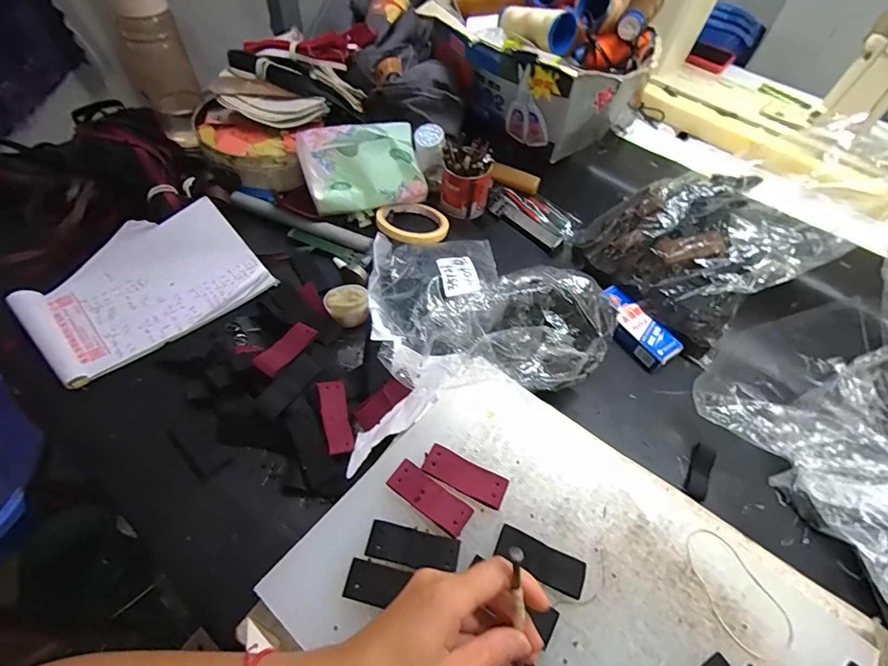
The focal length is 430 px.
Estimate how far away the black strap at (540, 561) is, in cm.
31.9
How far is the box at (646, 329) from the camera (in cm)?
49.7
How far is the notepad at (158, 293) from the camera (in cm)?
46.3
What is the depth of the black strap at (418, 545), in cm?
31.8
